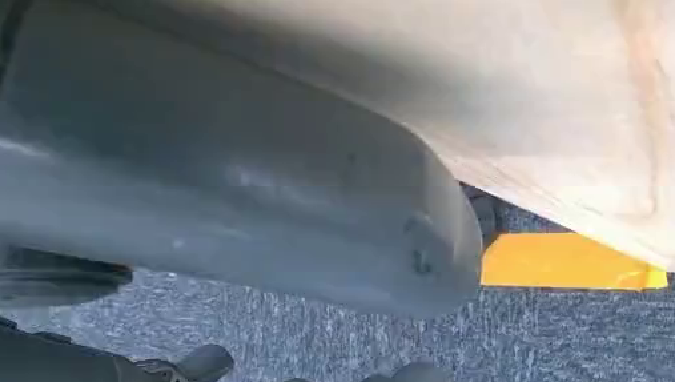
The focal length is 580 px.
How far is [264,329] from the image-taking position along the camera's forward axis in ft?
3.012

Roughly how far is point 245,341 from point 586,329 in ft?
1.697

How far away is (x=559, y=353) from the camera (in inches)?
27.14

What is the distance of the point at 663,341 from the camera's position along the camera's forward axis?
2.089ft

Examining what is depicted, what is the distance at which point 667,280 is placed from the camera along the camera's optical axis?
0.645m

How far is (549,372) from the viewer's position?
2.271 ft

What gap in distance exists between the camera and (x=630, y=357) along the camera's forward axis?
0.651 m

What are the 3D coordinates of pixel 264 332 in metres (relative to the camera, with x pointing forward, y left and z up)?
(0.918, 0.120, -0.230)

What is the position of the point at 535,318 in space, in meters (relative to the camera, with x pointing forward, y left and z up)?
(0.709, -0.240, -0.156)

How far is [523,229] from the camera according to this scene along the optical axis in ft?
2.404

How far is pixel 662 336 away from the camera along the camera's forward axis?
63.9 cm

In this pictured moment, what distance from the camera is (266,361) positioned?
0.908 meters

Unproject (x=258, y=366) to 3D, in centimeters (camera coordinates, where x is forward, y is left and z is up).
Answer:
(91.5, 12.9, -28.7)
